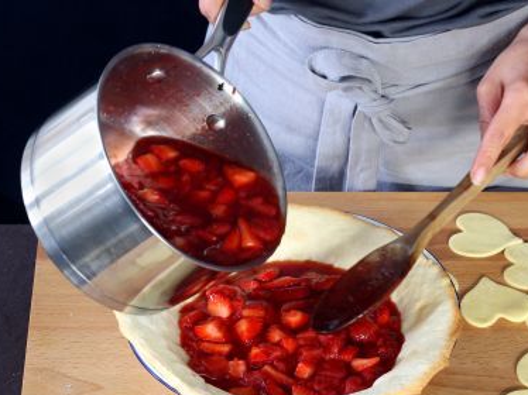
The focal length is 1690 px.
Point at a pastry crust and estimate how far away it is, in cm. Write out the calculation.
Pixel: (343, 253)
Endpoints: (137, 354), (456, 301)
Apparent size = √((456 - 137)² + (354 - 301)²) = 323 px
True size ≈ 23.9 cm
Depth = focal length · true size / apparent size = 1690 · 23.9 / 323 = 125.0 cm
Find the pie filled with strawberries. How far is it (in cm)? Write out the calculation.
Pixel: (277, 335)
Endpoints: (133, 343), (458, 315)
Apparent size = √((458 - 133)² + (343 - 315)²) = 326 px
True size ≈ 24.2 cm
Depth = focal length · true size / apparent size = 1690 · 24.2 / 326 = 125.5 cm
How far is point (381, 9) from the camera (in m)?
1.39
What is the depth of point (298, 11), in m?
1.41
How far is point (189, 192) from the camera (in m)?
1.15
